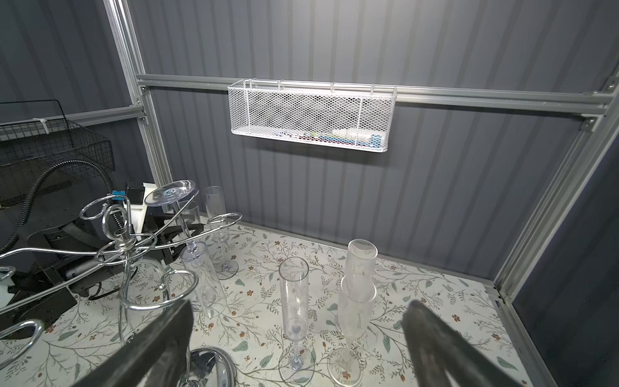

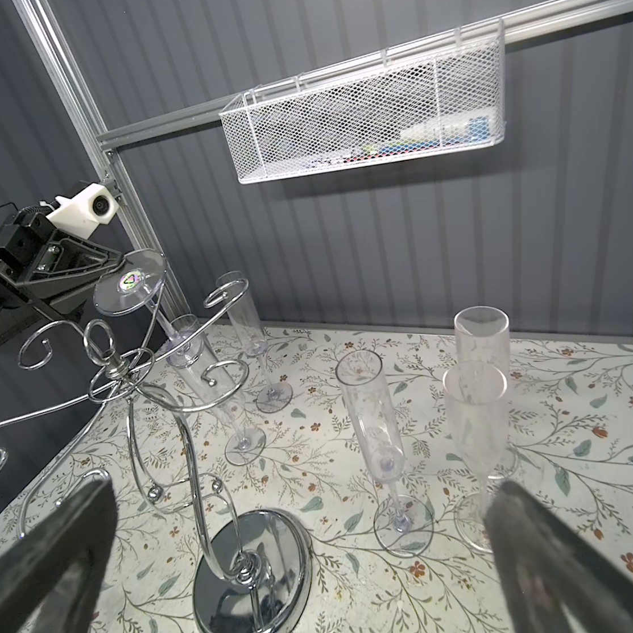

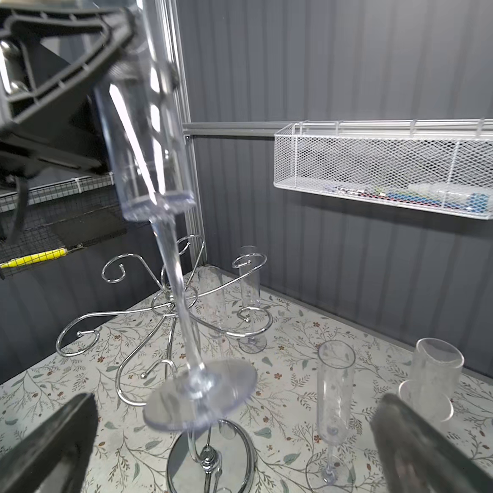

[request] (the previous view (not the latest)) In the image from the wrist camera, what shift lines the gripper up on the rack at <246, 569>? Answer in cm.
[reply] 6.3 left / 39.8 down
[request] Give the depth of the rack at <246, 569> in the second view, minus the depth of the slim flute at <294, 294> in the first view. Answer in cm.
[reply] 13.1
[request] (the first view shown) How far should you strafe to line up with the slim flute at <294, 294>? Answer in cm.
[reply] 0.3 left
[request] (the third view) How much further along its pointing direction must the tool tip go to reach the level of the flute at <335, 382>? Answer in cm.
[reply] 17.9
